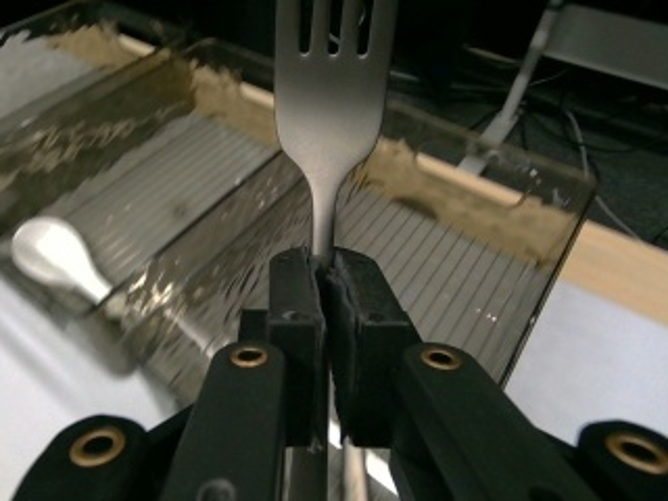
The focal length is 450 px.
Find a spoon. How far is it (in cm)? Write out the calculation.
Pixel: (51, 253)
Edge pixels: (43, 282), (82, 242)
Apparent size = sqrt((82 - 43)^2 + (282 - 242)^2) = 56 px
Physical size ≈ 4.0 cm
Depth = focal length * physical size / apparent size = 450 * 4.0 / 56 = 32.1 cm
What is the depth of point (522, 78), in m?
1.433
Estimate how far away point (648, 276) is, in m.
0.333
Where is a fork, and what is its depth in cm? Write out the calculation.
Pixel: (330, 86)
Edge pixels: (326, 266), (334, 53)
Apparent size = sqrt((334 - 326)^2 + (266 - 53)^2) = 213 px
Physical size ≈ 4.8 cm
Depth = focal length * physical size / apparent size = 450 * 4.8 / 213 = 10.1 cm
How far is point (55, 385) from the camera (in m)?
0.285
